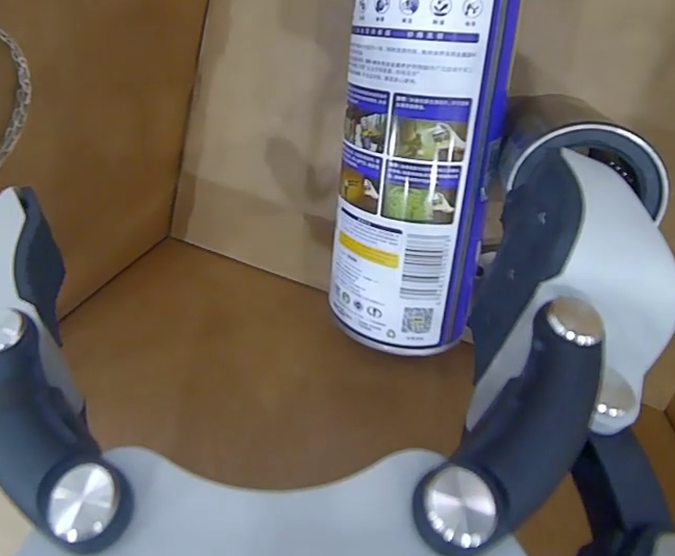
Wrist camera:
> Tell me: pixel (493, 188) or pixel (180, 111), which is nearer the camera?
pixel (493, 188)
> Distance of pixel (328, 206) from the lens (inches)?
~10.5 inches
> What's the z-distance of pixel (525, 131) from the camera (inches)?
~7.0 inches
> Compute the depth of pixel (388, 1) in camera coordinates. I need it in inches.
~6.4 inches
> how far is pixel (180, 111) from pixel (525, 131) in real life
I need it in inches.
~6.4 inches
> From this vantage point, how far off is pixel (24, 314) (inches)?
~3.2 inches
> Tell me the distance between the camera and pixel (238, 176). I need it in inches.
~10.4 inches
